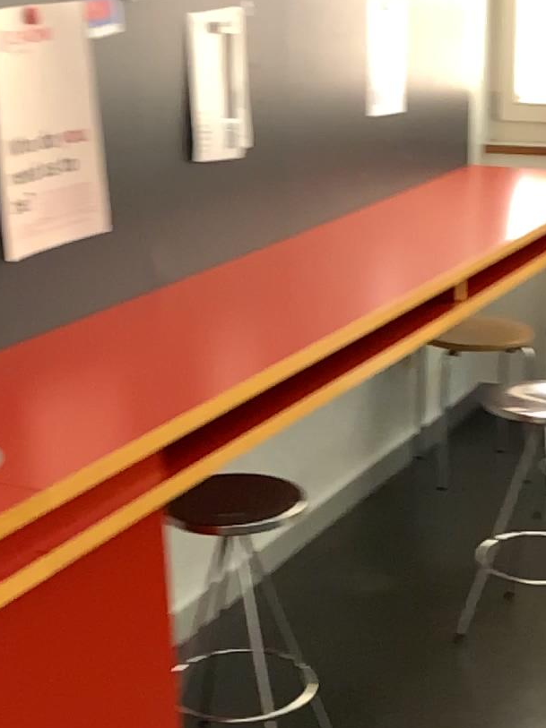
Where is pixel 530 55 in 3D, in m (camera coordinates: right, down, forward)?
(0.87, -1.04, 4.91)

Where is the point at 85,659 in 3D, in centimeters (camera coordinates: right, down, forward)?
(-27, 43, 207)

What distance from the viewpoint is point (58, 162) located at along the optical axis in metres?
2.67

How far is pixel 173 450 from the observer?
7.35 feet

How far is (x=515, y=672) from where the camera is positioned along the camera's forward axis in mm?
3193

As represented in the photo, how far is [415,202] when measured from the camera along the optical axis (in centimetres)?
388

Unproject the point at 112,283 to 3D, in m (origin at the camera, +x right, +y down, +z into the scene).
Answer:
(-0.31, -0.16, 2.84)

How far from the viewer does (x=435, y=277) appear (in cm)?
320

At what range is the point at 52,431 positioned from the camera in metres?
2.15

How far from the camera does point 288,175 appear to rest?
349 cm

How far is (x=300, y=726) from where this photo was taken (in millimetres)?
2936

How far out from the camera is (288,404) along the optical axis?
99.1 inches
